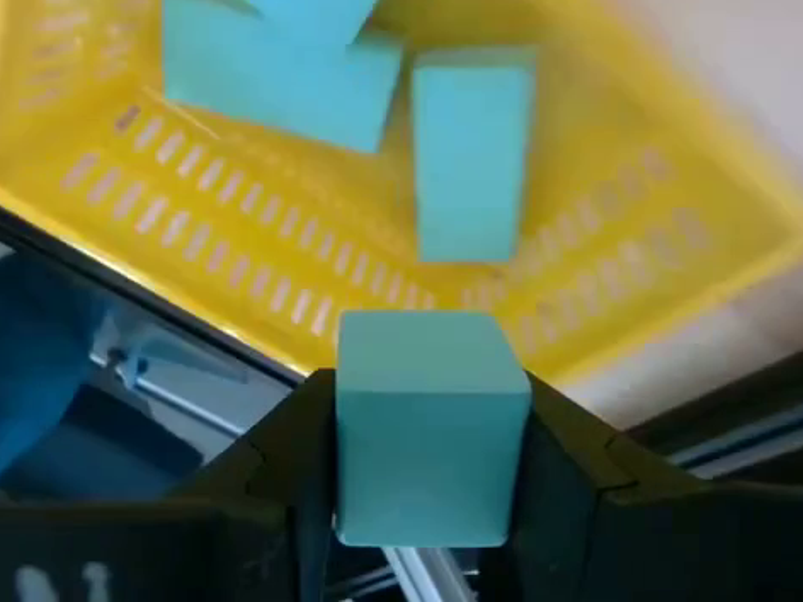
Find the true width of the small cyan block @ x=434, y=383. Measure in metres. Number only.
0.028
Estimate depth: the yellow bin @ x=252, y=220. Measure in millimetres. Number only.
174
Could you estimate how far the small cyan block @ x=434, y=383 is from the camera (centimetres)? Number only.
8.4
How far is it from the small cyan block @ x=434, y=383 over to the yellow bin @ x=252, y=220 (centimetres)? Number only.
10.7
